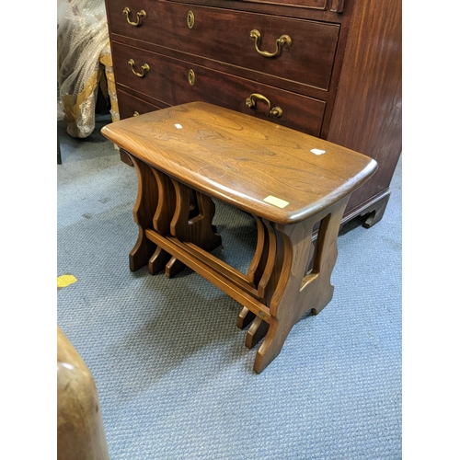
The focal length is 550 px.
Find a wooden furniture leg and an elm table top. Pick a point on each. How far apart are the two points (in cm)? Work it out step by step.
Wooden furniture leg: pixel (295, 280), depth ≈ 113.4 cm
Elm table top: pixel (245, 160), depth ≈ 109.1 cm
Gap in the image plane ≈ 26.5 cm
Depth gap = 113.4 − 109.1 = 4.3 cm
Distance = √(gap in the image plane² + depth gap²) = √(26.5² + 4.3²) = 26.8 cm
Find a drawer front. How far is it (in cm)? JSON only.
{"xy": [215, 89], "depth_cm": 144.9}
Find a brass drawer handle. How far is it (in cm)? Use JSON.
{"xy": [279, 43], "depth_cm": 121.3}
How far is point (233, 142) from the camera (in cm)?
116.5
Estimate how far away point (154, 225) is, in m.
1.371
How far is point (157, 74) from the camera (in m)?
1.653
